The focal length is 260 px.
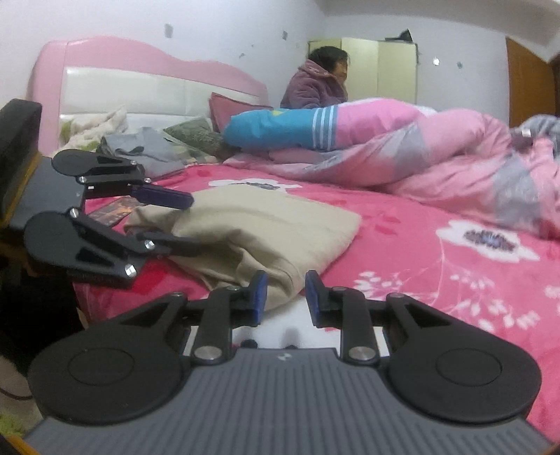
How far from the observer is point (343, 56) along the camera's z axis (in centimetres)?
118.6

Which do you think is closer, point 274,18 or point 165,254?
point 165,254

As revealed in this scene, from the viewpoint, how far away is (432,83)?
217.5 cm

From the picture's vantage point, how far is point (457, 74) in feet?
6.565

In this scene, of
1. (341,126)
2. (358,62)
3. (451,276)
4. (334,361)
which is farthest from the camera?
(358,62)

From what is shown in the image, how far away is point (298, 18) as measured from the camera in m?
2.076

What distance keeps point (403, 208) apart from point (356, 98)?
6.441 ft

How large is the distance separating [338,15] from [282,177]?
2.836 metres

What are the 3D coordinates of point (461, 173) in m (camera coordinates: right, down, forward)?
(0.527, -0.122, 0.644)

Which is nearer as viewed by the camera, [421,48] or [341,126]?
[341,126]

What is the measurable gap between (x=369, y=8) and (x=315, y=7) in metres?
0.644

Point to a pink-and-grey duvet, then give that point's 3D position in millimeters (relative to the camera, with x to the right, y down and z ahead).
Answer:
[438, 158], at (487, -179, 713)

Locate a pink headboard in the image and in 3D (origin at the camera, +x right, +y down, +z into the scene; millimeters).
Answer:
(140, 60), at (-656, -703, 903)

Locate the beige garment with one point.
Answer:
(266,228)

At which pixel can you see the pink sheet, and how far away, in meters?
(420, 266), 0.302 meters

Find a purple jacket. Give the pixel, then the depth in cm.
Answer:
[315, 88], 116.9 cm

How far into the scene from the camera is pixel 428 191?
0.676 meters

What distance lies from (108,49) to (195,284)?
1132mm

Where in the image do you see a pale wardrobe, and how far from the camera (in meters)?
(385,70), 2.048 meters

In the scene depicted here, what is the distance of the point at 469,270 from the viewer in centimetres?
28.5

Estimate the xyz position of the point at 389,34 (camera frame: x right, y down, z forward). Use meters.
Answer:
(1.172, -2.016, 2.236)

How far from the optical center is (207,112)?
1.315 metres

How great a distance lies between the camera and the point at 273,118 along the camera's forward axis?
89.3 centimetres
